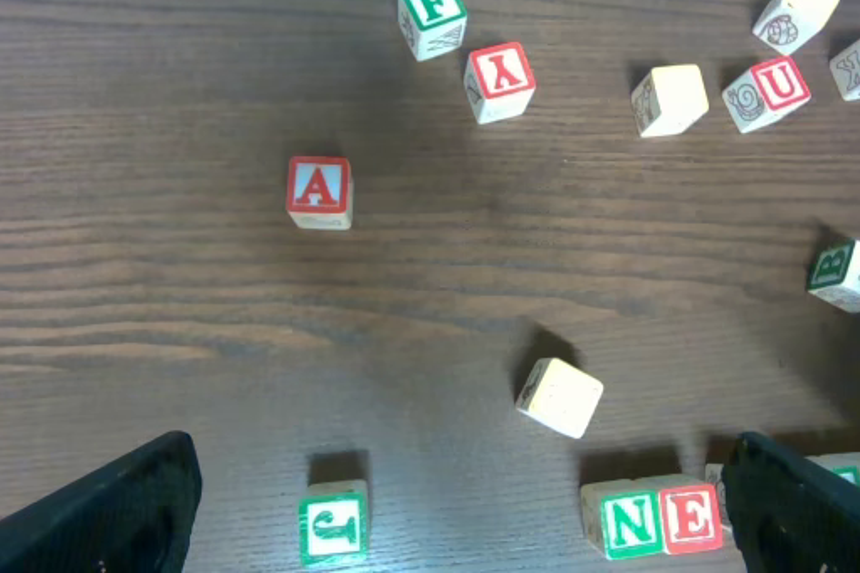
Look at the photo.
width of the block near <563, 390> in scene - 1.4 in
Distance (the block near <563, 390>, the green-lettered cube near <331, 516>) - 4.9 in
